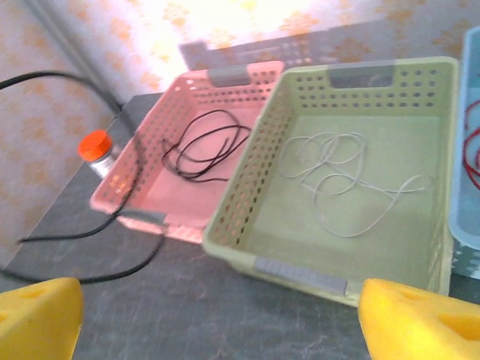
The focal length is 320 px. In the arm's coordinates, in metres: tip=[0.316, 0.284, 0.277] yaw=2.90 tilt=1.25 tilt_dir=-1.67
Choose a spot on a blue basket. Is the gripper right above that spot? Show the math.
Blue basket: pixel (464, 214)
Where the gripper would land: below the picture
Offset right in the picture: about 0.160 m
Offset up in the picture: about 0.153 m
Picture right, in the arm's axes = (cos(yaw), sin(yaw)) = (cos(2.90), sin(2.90)) = (-0.971, 0.239)
Picture up, in the arm's axes = (-sin(yaw), cos(yaw)) = (-0.239, -0.971)
Move = offset right * picture right + offset up * picture up = 0.160 * (-0.971, 0.239) + 0.153 * (-0.239, -0.971) = (-0.192, -0.110) m
New position = tip + move = (0.316, 0.284) + (-0.192, -0.110) = (0.124, 0.174) m
Length of the move = sqrt((-0.192)^2 + (-0.110)^2) = 0.221 m
Lined up (within 0.02 m)? 0.221 >= 0.02, so no
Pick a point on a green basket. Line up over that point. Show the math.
Green basket: pixel (263, 228)
Where the gripper would land: below the picture
Offset right in the picture: about -0.048 m
Offset up in the picture: about 0.191 m
Picture right, in the arm's axes = (cos(yaw), sin(yaw)) = (cos(2.90), sin(2.90)) = (-0.971, 0.239)
Picture up, in the arm's axes = (-sin(yaw), cos(yaw)) = (-0.239, -0.971)
Move = offset right * picture right + offset up * picture up = -0.048 * (-0.971, 0.239) + 0.191 * (-0.239, -0.971) = (0.001, -0.197) m
New position = tip + move = (0.316, 0.284) + (0.001, -0.197) = (0.317, 0.087) m
Length of the move = sqrt(0.001^2 + (-0.197)^2) = 0.197 m
Lined up to begin with (within 0.02 m)? 0.197 >= 0.02, so no
